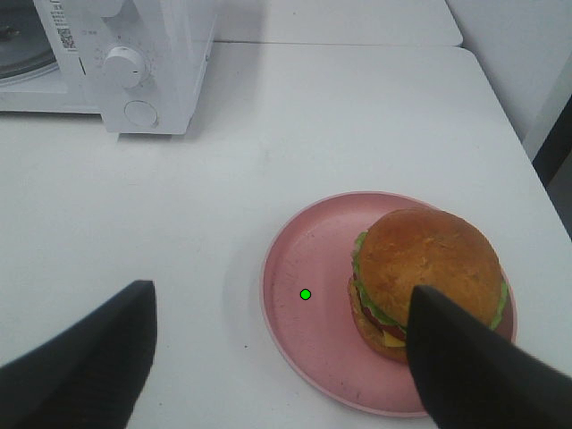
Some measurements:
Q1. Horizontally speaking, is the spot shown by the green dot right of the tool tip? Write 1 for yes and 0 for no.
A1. 1

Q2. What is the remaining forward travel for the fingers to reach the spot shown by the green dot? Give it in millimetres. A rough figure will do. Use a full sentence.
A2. Depth-wise, along the approach, the spot shown by the green dot lies in front of the fingers by 232 millimeters.

